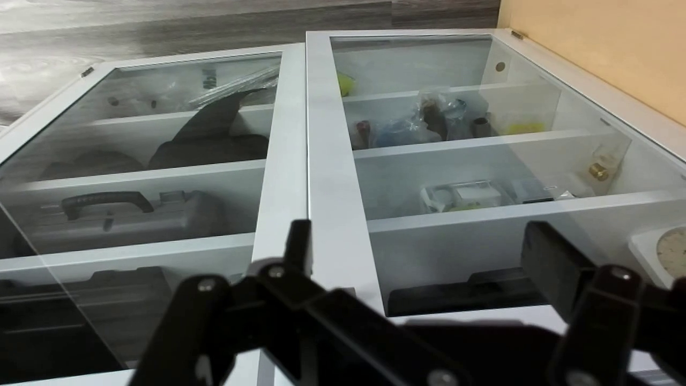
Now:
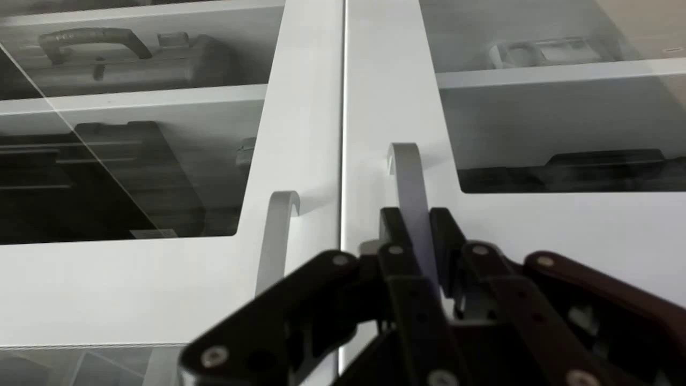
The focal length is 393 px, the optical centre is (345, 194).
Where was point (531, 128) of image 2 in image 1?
[451, 255]
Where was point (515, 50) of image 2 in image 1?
[439, 191]
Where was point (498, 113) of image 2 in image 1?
[425, 246]
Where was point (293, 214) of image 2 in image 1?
hidden
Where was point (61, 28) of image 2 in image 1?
[78, 190]
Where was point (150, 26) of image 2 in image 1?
[154, 186]
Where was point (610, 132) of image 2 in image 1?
[508, 254]
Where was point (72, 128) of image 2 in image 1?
[90, 276]
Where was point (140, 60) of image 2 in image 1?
[143, 213]
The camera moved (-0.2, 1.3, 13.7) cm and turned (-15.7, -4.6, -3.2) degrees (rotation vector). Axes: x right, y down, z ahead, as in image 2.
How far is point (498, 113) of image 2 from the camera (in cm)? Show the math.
Same point in image 1: (425, 246)
Lens distortion: small
Without the rotation = (425, 246) rotated by (15.7, 4.6, 3.2) degrees = (459, 143)
Parallax in x = 459 - 498 = -39 px
Pixels from centre = 459 - 345 = 114 px
Depth = (focal length * move right - pixels from centre * move ahead) / parallax = (393 * (-0.2) - 114 * 13.7) / (-39) = (-78.6 - 1561.8) / (-39) = -1640.4 / (-39) = 42.1 cm
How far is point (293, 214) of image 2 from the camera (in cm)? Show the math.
Same point in image 1: hidden, so can't triangulate
Depth: about 23.3 cm
